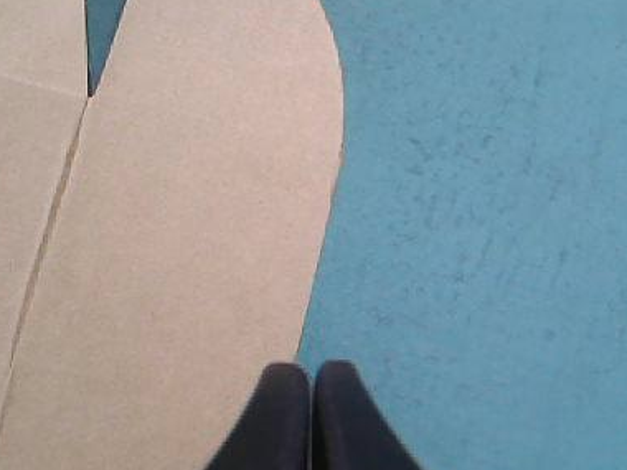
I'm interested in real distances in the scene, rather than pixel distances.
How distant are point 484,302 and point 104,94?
170mm

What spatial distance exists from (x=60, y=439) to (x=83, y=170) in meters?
0.100

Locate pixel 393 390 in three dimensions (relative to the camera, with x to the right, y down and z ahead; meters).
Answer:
(0.030, 0.059, 0.311)

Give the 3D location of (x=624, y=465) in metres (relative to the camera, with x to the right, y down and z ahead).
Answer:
(0.117, 0.087, 0.316)

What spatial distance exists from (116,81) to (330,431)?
251 millimetres

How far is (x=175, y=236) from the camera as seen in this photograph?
312mm

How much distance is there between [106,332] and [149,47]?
114 millimetres

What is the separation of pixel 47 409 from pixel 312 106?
152 mm

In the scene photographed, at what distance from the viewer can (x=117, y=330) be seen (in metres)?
0.302

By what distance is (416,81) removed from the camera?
33.3cm

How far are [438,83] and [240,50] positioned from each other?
3.24 inches

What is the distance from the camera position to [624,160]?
1.108ft

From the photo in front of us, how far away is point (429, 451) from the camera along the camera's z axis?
0.309 metres

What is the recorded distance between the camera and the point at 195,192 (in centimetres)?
31.6

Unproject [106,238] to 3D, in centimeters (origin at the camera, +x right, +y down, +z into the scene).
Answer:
(-7.9, 0.1, 30.9)

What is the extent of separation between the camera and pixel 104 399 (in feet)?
0.963

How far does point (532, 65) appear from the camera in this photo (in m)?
0.340

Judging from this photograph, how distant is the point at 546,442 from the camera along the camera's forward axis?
0.314m
